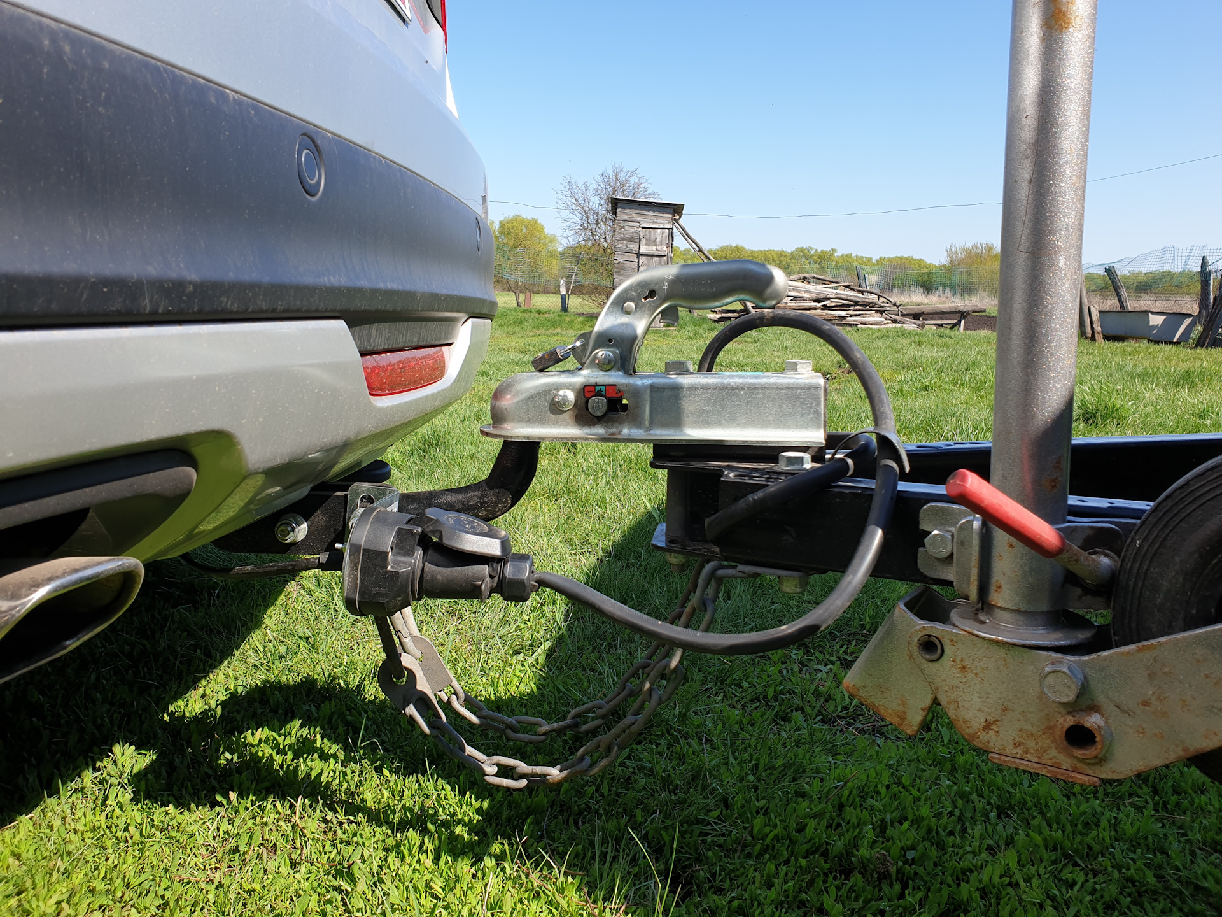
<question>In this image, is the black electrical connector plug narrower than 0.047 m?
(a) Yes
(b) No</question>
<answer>b</answer>
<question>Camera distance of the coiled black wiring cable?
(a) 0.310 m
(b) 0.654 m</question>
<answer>b</answer>
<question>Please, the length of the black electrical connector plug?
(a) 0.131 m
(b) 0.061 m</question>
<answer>a</answer>
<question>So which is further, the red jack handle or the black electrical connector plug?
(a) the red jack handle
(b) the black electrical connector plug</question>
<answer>b</answer>
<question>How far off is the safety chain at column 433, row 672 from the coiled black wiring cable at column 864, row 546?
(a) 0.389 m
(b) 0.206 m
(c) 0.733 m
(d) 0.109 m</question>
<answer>a</answer>
